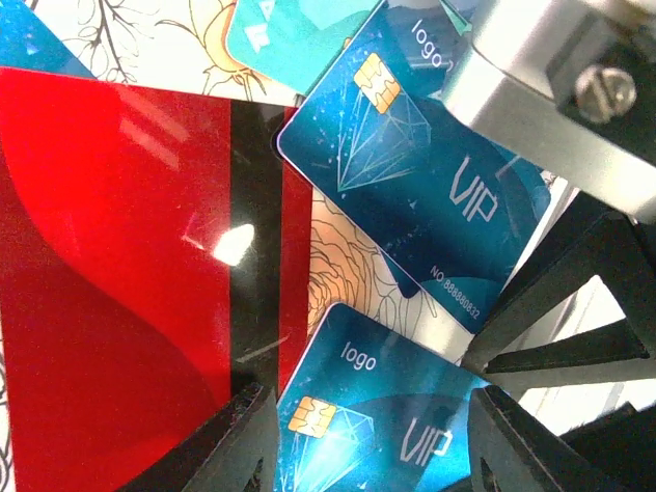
> Someone sees this photo directly on a screen. Which half, right or left, should they look at to find the blue card at x=441, y=194? Return JSON.
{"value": "right"}
> Supposing the image were spun a quarter turn four times, would the blue card at x=441, y=194 lie to the right or left of the red card at x=151, y=202? Return JSON.
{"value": "right"}
> If someone wrongly assumed the red card at x=151, y=202 and the blue card at x=441, y=194 were equally far from the camera, would they overestimate or underestimate how big the red card at x=151, y=202 is compared with the blue card at x=441, y=194? Return JSON.
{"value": "overestimate"}
> If a flash went off at the camera, which object would its light reach first, the blue card at x=441, y=194 or the red card at x=151, y=202? Return JSON.
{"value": "the red card"}
